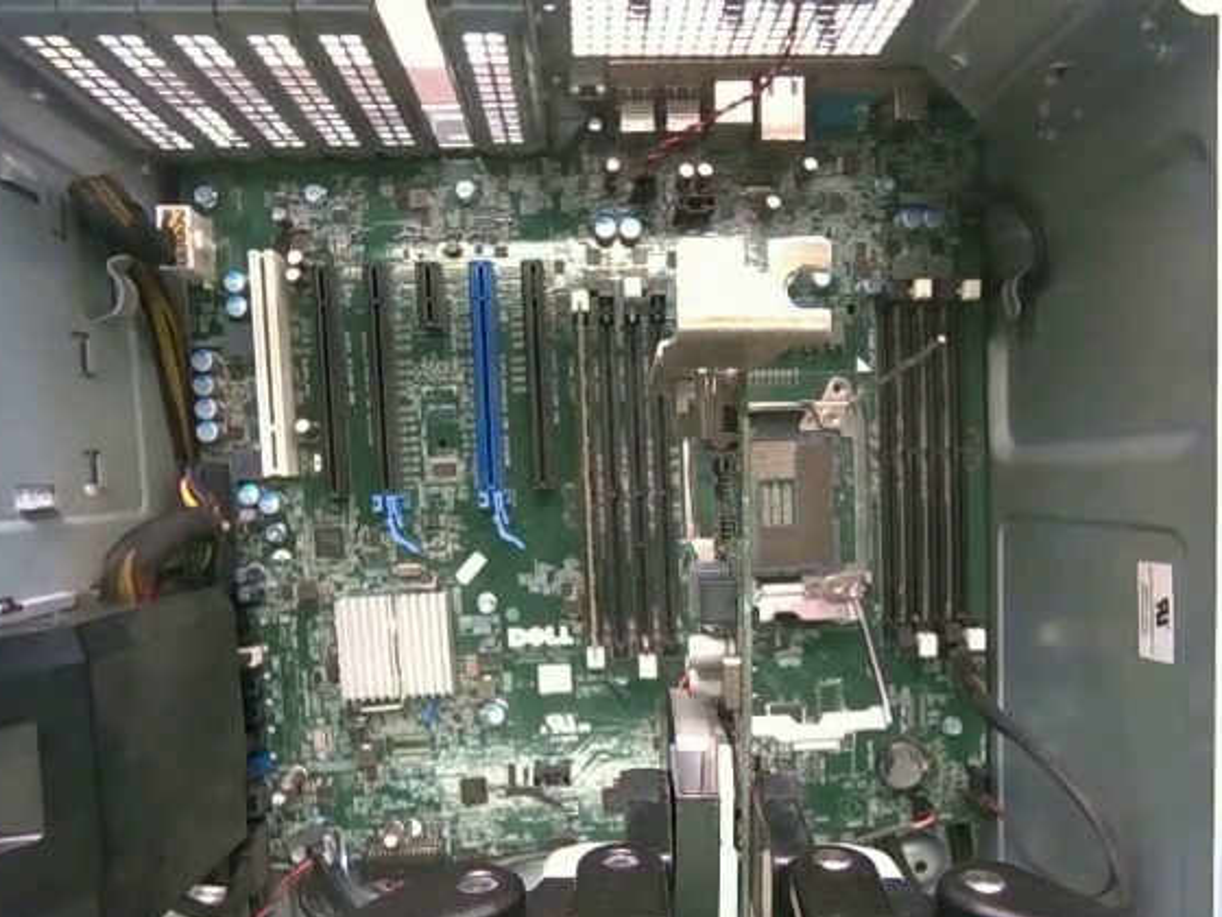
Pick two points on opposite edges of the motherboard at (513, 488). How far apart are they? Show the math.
Physical size ≈ 30.6 cm
Edge pixels: (231, 502), (983, 466)
Size in pixels = √((983 − 231)² + (502 − 466)²) = 753 px
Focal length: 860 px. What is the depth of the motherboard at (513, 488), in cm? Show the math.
Distance from the camera = focal length × physical size ÷ size in pixels = 860 × 30.6 ÷ 753 = 34.9 cm
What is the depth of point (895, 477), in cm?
35.8
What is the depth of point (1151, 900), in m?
0.26
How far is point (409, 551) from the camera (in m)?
0.34
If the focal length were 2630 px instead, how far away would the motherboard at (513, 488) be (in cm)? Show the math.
Distance from the camera = focal length × physical size ÷ size in pixels = 2630 × 30.6 ÷ 753 = 106.9 cm
